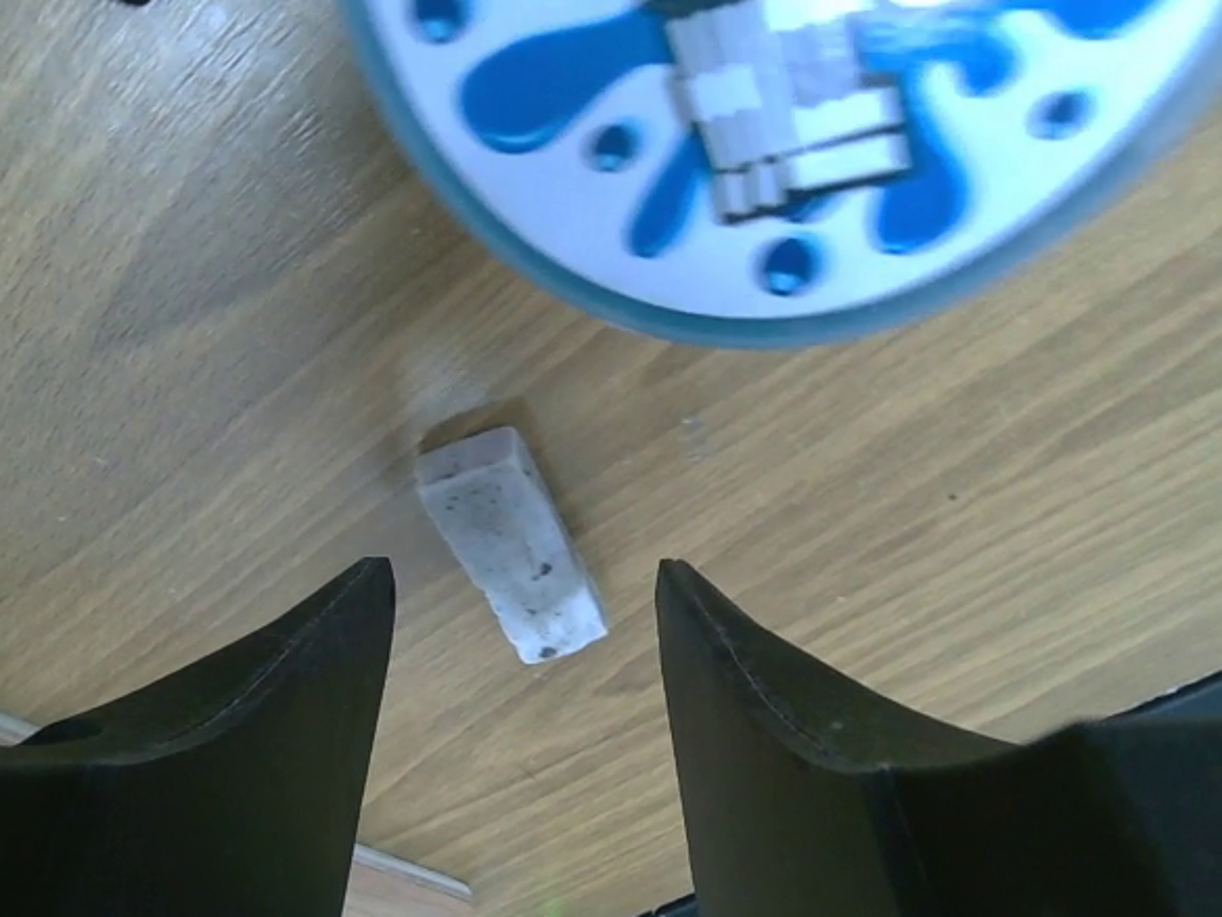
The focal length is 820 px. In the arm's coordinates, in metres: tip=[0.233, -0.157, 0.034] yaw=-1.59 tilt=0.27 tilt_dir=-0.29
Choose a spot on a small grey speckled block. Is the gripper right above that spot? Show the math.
Small grey speckled block: pixel (480, 484)
Going straight down, the gripper lands at: (520, 538)
Offset right in the image ≈ -0.007 m
Offset up in the image ≈ 0.013 m
Image right, in the arm's axes = (cos(yaw), sin(yaw)) = (cos(-1.59), sin(-1.59)) = (-0.019, -1.000)
Image up, in the arm's axes = (-sin(yaw), cos(yaw)) = (1.000, -0.019)
Move = offset right · image right + offset up · image up = -0.007 · (-0.019, -1.000) + 0.013 · (1.000, -0.019) = (0.013, 0.007) m
Goal = tip + move = (0.233, -0.157) + (0.013, 0.007) = (0.246, -0.150) m
Distance to move = √(0.013² + 0.007²) = 0.015 m
Lined up (within 0.02 m)? 0.015 < 0.02, so yes
